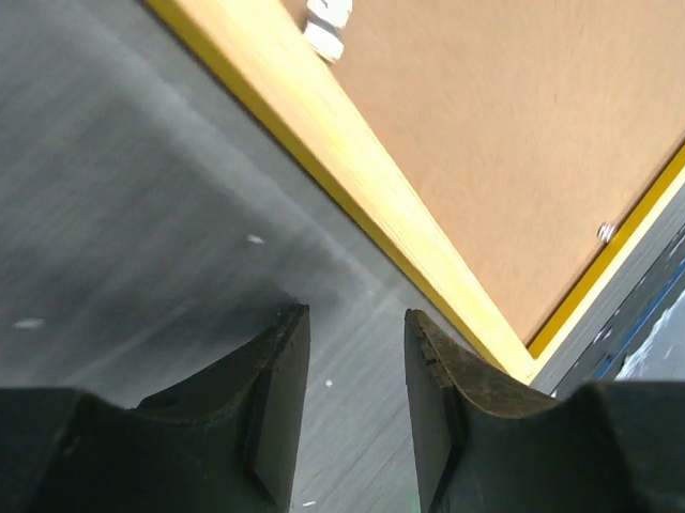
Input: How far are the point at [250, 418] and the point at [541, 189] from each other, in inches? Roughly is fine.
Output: 6 inches.
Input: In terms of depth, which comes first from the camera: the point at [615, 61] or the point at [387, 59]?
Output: The point at [387, 59].
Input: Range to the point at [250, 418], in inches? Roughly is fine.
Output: 3 inches.
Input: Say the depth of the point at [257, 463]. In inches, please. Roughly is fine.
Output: 3 inches.
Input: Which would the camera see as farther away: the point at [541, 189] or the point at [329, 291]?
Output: The point at [541, 189].
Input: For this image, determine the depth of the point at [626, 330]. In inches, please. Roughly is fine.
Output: 15 inches.
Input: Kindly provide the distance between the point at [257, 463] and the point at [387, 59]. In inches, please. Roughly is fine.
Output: 4 inches.
